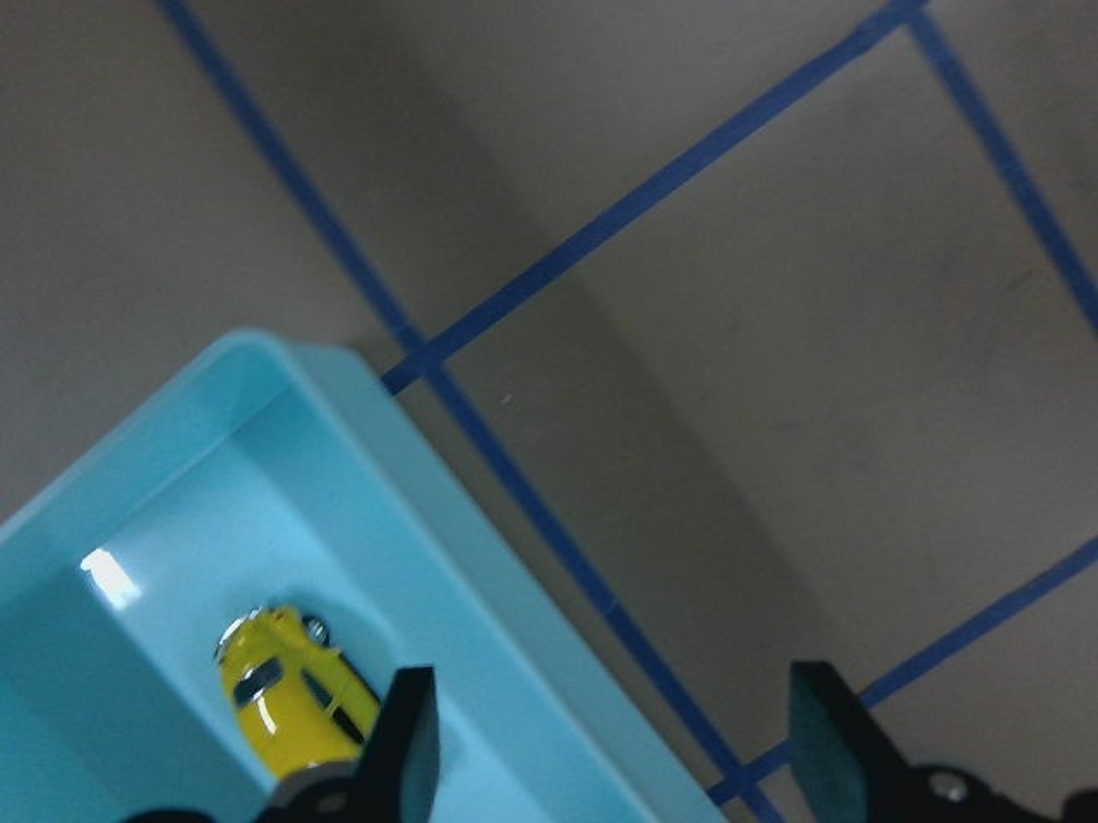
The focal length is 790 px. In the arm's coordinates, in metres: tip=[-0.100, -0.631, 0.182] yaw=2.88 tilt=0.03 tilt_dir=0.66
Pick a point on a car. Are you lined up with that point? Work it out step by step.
Car: at (302, 703)
Spot straight below the gripper: (590, 495)
Offset right in the image ~ -0.118 m
Offset up in the image ~ -0.075 m
Image right, in the arm's axes = (cos(yaw), sin(yaw)) = (cos(2.88), sin(2.88)) = (-0.966, 0.259)
Image up, in the arm's axes = (-sin(yaw), cos(yaw)) = (-0.259, -0.966)
Move = offset right * image right + offset up * image up = -0.118 * (-0.966, 0.259) + (-0.075) * (-0.259, -0.966) = (0.133, 0.042) m
Target = tip + move = (-0.100, -0.631) + (0.133, 0.042) = (0.033, -0.589) m
Length of the move = sqrt(0.133**2 + 0.042**2) = 0.139 m
Lined up (within 0.02 m)? 0.139 >= 0.02, so no
